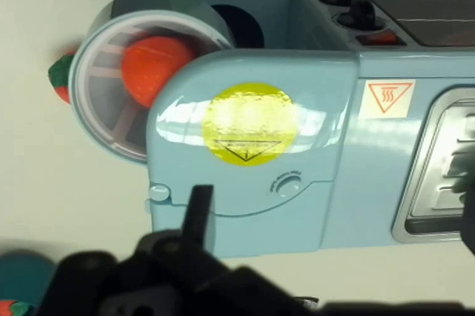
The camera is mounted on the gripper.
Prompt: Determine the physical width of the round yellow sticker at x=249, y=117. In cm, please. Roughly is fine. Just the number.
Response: 6

